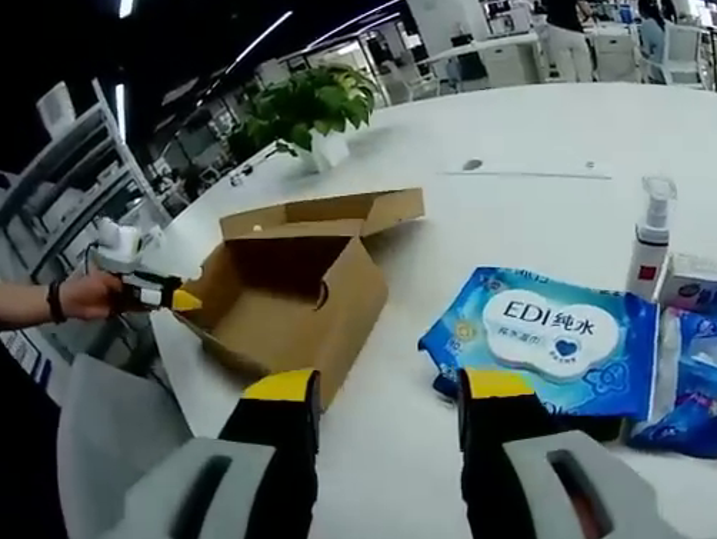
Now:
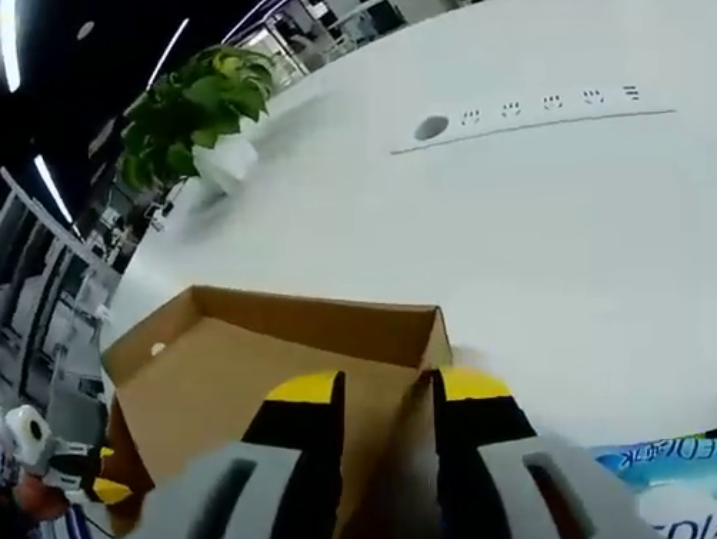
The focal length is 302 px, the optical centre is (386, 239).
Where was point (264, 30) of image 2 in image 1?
[356, 43]
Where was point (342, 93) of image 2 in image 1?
[421, 128]
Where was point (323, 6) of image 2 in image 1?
[417, 38]
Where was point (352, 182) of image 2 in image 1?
[417, 182]
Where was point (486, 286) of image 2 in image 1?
[471, 233]
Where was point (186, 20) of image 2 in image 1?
[289, 12]
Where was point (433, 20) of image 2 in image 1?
[508, 89]
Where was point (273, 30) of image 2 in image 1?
[364, 46]
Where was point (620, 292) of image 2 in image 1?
[532, 244]
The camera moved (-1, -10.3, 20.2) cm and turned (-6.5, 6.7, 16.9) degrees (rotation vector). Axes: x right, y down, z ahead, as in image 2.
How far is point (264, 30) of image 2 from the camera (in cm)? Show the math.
Same point in image 1: (356, 43)
Lens distortion: too large to triangulate
Estimated depth ≈ 437.7 cm
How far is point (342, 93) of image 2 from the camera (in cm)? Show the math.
Same point in image 1: (421, 128)
Lens distortion: too large to triangulate
Estimated depth ≈ 55.9 cm
